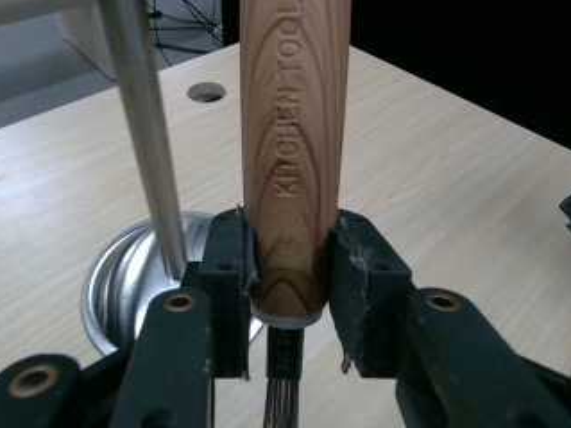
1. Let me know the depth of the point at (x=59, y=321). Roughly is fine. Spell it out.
Two hundred sixty-eight millimetres
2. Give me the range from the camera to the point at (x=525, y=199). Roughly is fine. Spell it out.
Four hundred thirteen millimetres
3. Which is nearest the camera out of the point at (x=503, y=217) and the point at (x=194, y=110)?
The point at (x=503, y=217)
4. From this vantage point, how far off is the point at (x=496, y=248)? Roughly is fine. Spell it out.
Three hundred sixty-seven millimetres
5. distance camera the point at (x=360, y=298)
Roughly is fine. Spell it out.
Seventy-eight millimetres
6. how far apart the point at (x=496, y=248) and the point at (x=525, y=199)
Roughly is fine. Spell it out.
Eighty-three millimetres
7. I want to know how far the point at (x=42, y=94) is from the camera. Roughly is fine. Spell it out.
One thousand five hundred sixty-two millimetres
